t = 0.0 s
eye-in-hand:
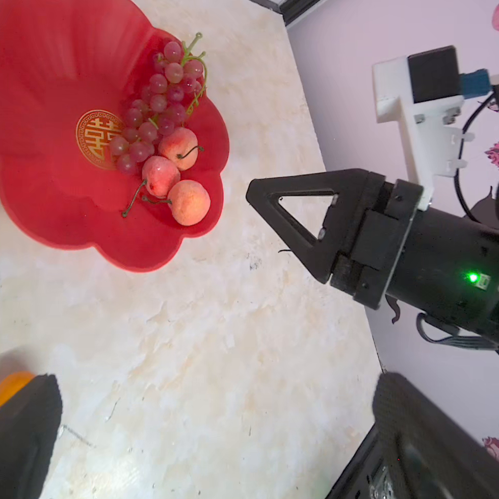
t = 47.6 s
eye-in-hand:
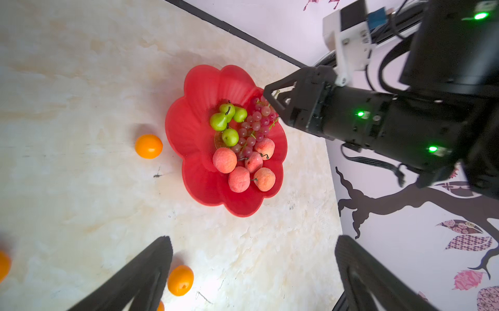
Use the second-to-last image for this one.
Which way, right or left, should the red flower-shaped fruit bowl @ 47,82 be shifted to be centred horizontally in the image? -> right
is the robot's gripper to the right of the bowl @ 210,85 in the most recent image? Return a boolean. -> True
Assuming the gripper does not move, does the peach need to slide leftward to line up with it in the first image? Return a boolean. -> False
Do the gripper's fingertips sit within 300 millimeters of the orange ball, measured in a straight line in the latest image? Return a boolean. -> True
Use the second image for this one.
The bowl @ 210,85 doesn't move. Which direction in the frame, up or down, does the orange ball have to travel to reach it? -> up
